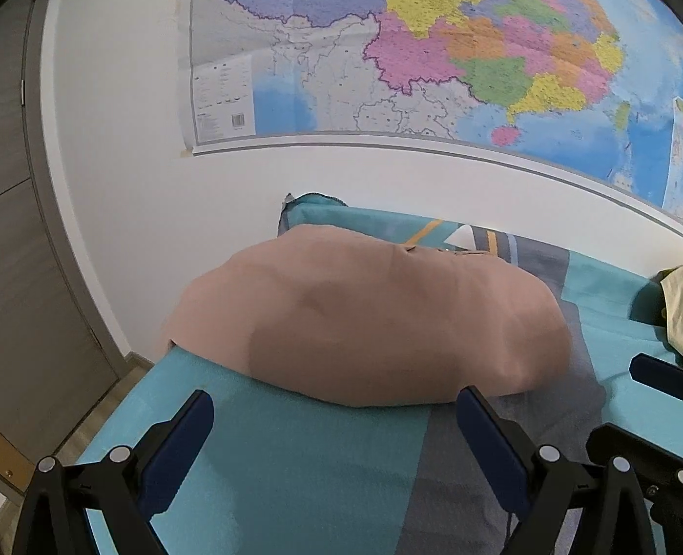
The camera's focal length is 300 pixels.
**Question:** Depth of the point at 224,532 from the viewer? Report lengths in metres. Digits only.
**Answer:** 0.109

**Question:** Could you estimate how far the point at 319,47 is from the camera? Report lengths in metres. Digits only.
**Answer:** 0.328

**Question:** What's the distance to the point at 224,443 from the camera position? Report lengths in metres. Digits only.
**Answer:** 0.159

**Question:** Work out whether the point at 449,154 or the point at 217,499 is the more distant one.
**Answer:** point at 449,154

**Question:** The point at 319,110 is how far from the camera? Report lengths in metres. Digits only.
**Answer:** 0.376

**Question:** The point at 152,137 is how far from the camera? Report lengths in metres. Digits only.
**Answer:** 0.482

